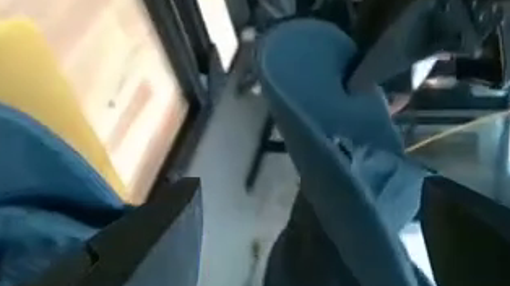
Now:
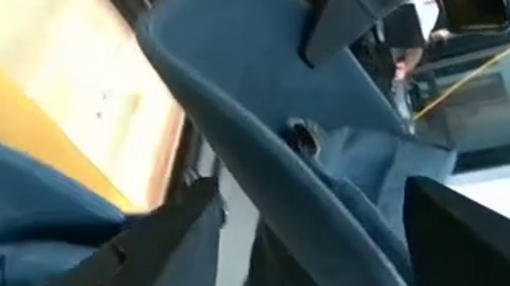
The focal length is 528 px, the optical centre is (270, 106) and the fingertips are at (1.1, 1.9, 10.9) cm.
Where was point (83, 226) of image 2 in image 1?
[83, 202]
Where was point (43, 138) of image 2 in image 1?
[66, 118]
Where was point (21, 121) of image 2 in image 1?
[53, 100]
